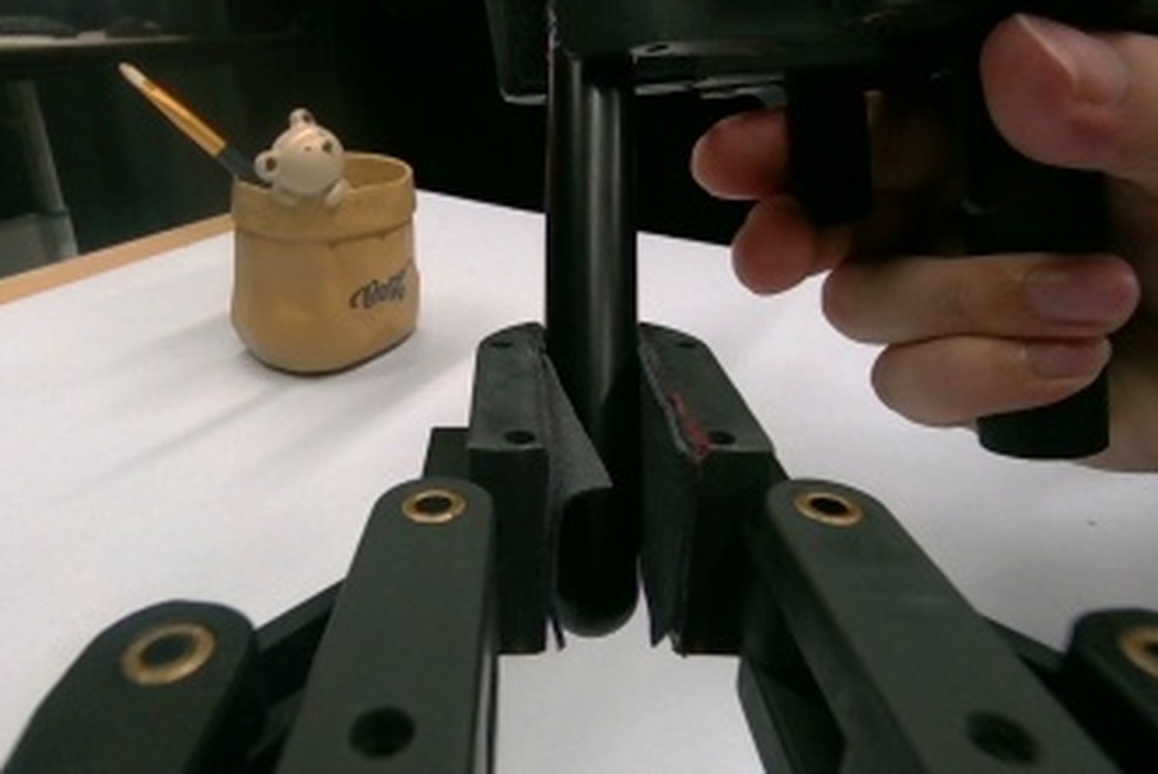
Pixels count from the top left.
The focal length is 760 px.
<question>If this photo were mirrored by mistake, on which side of the black handle at <589, 250> would the tan cup at <320, 278> appear, right or left?</question>
<answer>Right.</answer>
<question>Answer true or false: the black handle at <589, 250> is to the left of the tan cup at <320, 278>.</question>
<answer>False.</answer>
<question>If the camera's view of one object were obstructed by the other after lining them up, which would be doing the obstructing, the tan cup at <320, 278> or the black handle at <589, 250>?</question>
<answer>The black handle.</answer>
